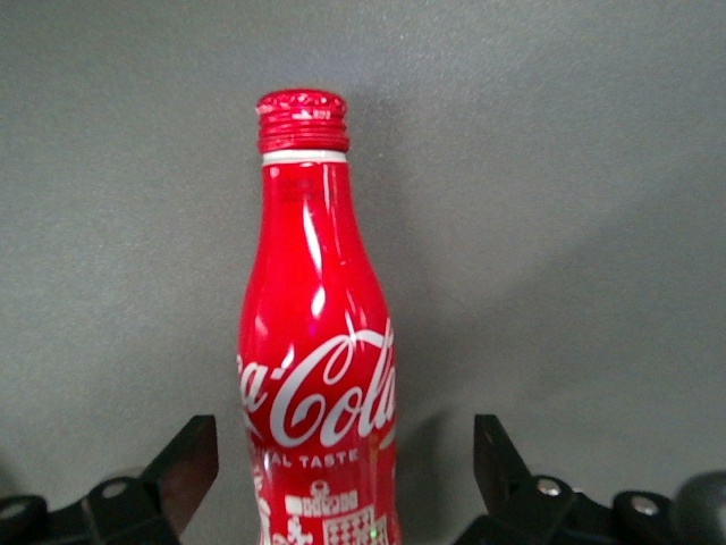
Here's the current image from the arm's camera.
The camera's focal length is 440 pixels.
The spot at (551,493) closer than the spot at (488,148)? Answer: Yes.
The spot at (461,308) closer than the spot at (287,499)? Answer: No.
Camera distance of the spot at (680,293), in millimetres? Answer in a sentence. Answer: From where the picture was taken, the spot at (680,293) is about 175 millimetres away.
How far off is the spot at (2,287) from whoever took this picture, in millimetres? Answer in a sentence. Answer: The camera is separated from the spot at (2,287) by 170 millimetres.
